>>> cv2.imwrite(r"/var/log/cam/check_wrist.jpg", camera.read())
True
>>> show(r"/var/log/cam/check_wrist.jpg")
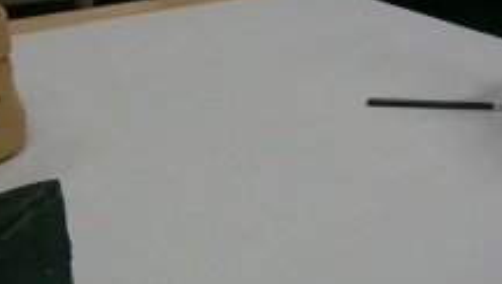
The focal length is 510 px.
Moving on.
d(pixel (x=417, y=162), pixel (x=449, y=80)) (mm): 172
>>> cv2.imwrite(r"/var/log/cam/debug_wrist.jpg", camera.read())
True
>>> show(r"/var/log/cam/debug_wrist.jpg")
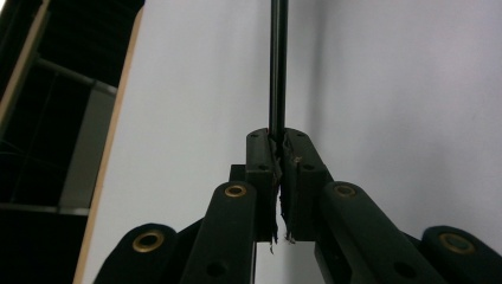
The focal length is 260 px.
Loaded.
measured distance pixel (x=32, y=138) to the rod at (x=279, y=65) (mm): 1891
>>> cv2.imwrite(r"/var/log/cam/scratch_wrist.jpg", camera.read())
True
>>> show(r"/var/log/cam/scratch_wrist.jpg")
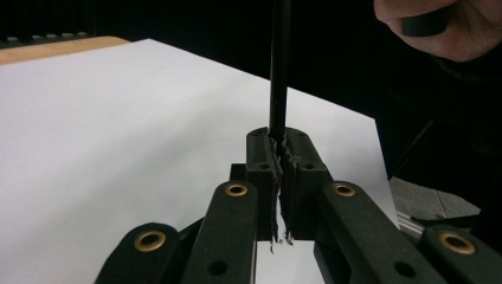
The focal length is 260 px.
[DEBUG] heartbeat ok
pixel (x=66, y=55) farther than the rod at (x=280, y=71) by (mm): 296
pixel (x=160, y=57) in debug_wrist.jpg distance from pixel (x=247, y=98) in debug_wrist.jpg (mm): 209
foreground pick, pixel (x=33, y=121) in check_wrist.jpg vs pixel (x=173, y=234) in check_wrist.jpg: pixel (x=173, y=234) in check_wrist.jpg
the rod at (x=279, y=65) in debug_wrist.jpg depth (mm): 99
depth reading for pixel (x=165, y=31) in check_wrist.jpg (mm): 513
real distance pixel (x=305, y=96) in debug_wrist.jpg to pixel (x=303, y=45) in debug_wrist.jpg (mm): 39
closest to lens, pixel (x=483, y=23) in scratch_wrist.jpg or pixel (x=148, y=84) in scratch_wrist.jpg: pixel (x=483, y=23) in scratch_wrist.jpg
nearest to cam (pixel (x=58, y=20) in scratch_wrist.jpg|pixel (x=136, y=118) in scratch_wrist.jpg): pixel (x=136, y=118) in scratch_wrist.jpg
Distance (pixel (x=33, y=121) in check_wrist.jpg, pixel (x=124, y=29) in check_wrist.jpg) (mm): 197
